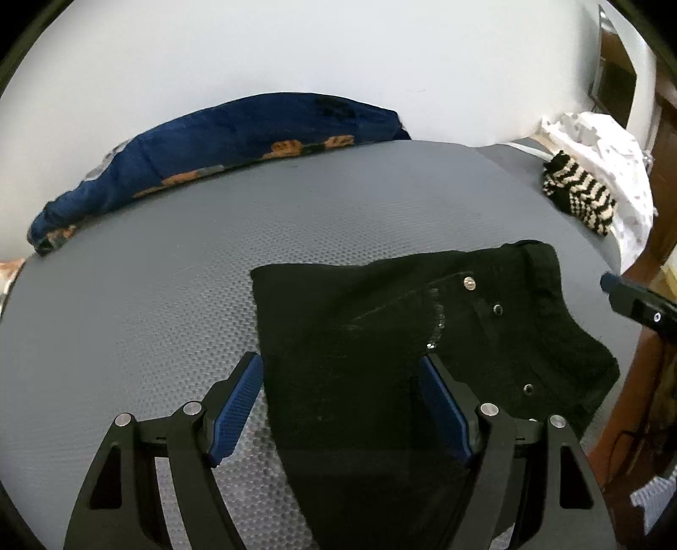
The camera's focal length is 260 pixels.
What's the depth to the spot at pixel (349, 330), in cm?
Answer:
Depth: 14.9 centimeters.
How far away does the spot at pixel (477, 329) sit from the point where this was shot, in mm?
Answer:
Approximately 149 millimeters.
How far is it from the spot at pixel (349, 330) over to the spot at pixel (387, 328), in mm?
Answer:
Approximately 22 millimeters.
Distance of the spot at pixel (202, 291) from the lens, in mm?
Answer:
Roughly 227 millimeters from the viewpoint.
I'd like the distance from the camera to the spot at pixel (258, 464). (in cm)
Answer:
I'd say 13.6 centimeters.
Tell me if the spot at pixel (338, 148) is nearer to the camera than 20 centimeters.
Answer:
no
